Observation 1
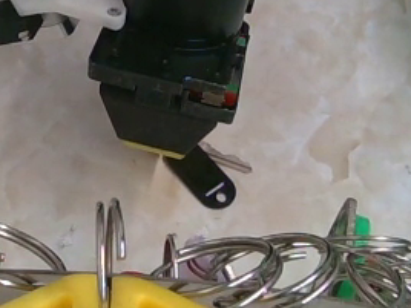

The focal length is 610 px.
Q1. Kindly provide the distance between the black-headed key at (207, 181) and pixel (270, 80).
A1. The distance separating the black-headed key at (207, 181) and pixel (270, 80) is roughly 9.3 centimetres.

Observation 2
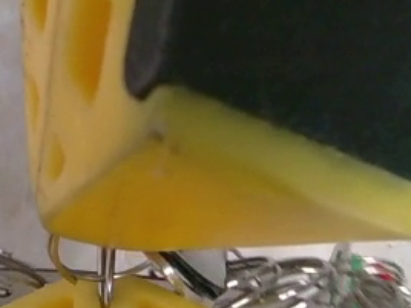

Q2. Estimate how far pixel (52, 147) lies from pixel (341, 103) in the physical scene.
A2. The segment joining pixel (341, 103) and pixel (52, 147) has a length of 3.1 centimetres.

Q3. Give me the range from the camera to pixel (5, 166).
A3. The depth of pixel (5, 166) is 23.3 centimetres.

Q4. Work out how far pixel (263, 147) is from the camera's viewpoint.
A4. The camera sees pixel (263, 147) at a depth of 4.4 centimetres.

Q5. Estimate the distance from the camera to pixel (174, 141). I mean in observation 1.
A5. Pixel (174, 141) is at a depth of 31.2 centimetres.

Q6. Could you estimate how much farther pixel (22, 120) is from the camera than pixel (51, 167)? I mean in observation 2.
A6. The distance from the camera to pixel (22, 120) exceeds that to pixel (51, 167) by 18.0 centimetres.

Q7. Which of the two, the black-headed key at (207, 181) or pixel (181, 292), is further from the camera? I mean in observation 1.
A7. Given the black-headed key at (207, 181) and pixel (181, 292), the farther one from the lens is the black-headed key at (207, 181).

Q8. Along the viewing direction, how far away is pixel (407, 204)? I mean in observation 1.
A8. By my estimate, pixel (407, 204) is 35.9 centimetres from the camera.

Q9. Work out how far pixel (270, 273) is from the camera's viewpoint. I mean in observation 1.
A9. The estimated depth of pixel (270, 273) from the camera is 10.7 centimetres.

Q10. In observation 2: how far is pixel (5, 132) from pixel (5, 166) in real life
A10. Measured in 3D, the distance from pixel (5, 166) to pixel (5, 132) is 1.6 centimetres.

